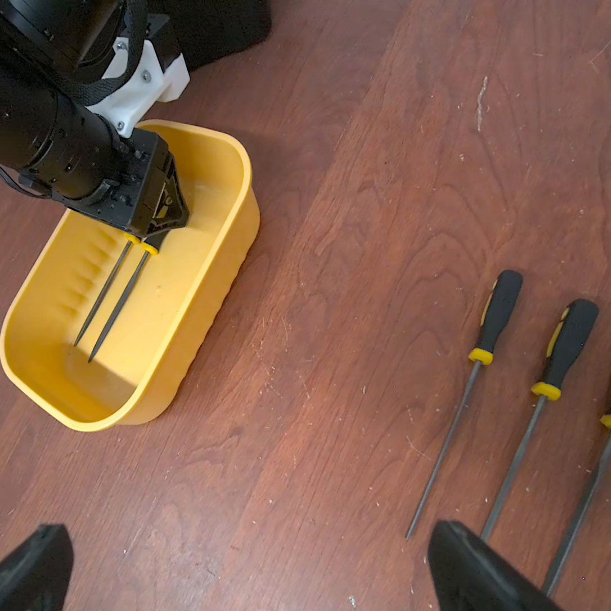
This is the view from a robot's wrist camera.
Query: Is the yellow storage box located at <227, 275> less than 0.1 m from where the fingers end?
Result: no
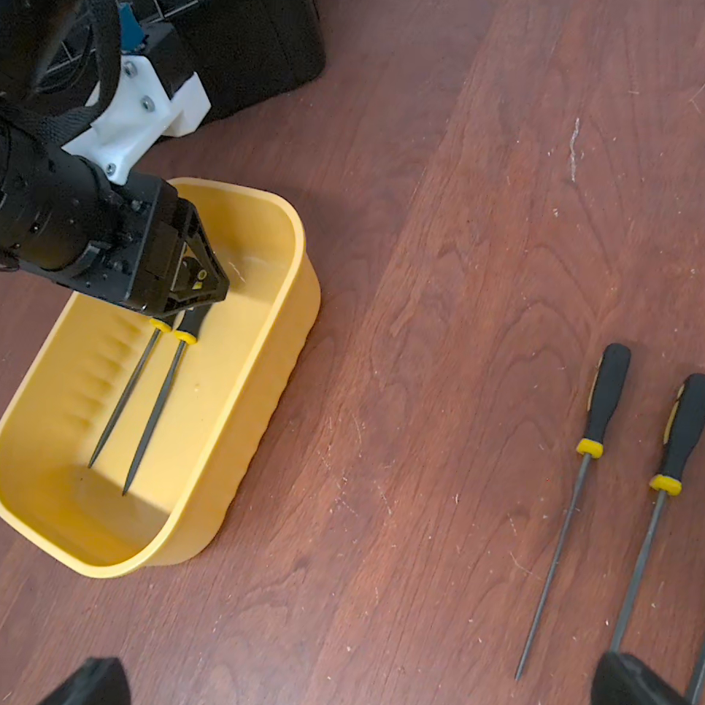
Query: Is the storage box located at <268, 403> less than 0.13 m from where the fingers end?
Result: no
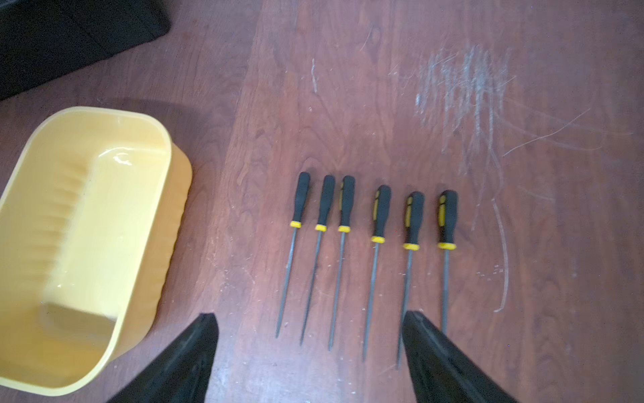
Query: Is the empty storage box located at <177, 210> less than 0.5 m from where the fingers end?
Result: yes
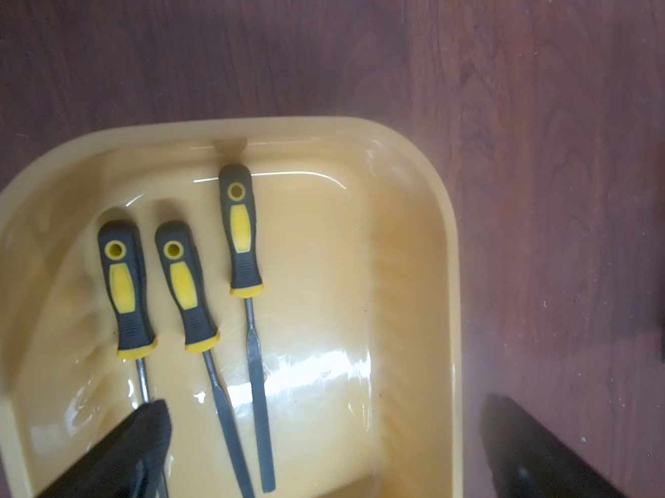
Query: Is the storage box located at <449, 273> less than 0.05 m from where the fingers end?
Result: no
